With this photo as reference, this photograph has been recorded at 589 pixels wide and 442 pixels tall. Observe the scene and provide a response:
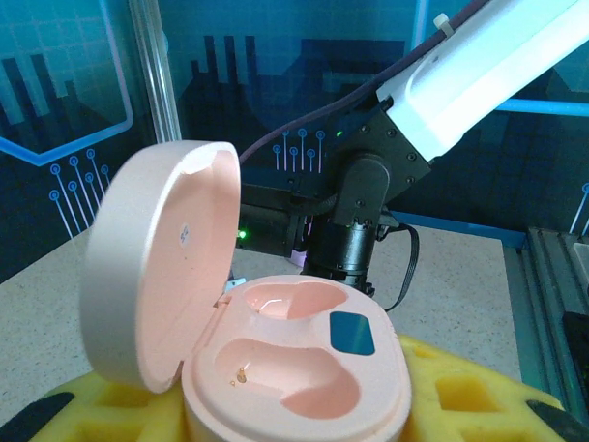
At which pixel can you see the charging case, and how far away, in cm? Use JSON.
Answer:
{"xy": [302, 404], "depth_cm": 6.4}

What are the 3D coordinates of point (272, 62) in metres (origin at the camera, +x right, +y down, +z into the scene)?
(-0.040, -0.287, 0.677)

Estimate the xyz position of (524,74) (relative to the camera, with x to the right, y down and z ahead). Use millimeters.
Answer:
(140, -89, 228)

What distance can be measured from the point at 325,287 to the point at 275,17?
0.654 metres

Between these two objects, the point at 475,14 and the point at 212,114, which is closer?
the point at 475,14

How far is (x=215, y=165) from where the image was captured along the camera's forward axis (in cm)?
8.3

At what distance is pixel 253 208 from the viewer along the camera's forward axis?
30.3 cm

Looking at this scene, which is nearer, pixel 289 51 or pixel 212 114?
pixel 289 51

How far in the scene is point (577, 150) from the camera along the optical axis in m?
0.566

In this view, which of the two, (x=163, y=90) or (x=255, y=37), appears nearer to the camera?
(x=255, y=37)

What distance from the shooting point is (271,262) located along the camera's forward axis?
586 millimetres

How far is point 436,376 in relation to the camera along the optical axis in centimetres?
6.6

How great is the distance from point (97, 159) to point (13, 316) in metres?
0.307

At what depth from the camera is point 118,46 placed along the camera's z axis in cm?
68.5

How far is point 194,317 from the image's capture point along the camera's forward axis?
0.078 m

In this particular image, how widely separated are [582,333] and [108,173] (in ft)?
2.555

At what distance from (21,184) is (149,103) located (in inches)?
11.99

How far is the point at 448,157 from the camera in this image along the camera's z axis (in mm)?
641
